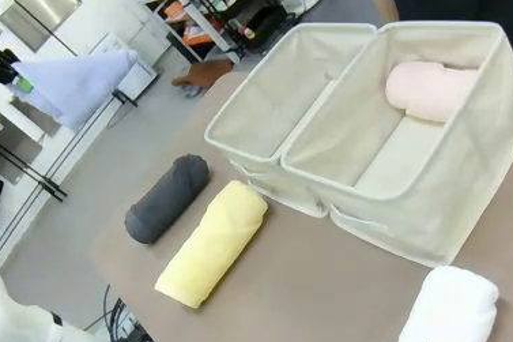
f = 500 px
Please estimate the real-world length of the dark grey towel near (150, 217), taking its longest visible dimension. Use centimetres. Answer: 21.0
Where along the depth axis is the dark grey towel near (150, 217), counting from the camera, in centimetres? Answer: 96.2
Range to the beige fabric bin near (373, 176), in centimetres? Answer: 72.6
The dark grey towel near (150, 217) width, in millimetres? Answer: 77
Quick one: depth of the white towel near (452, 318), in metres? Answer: 0.463
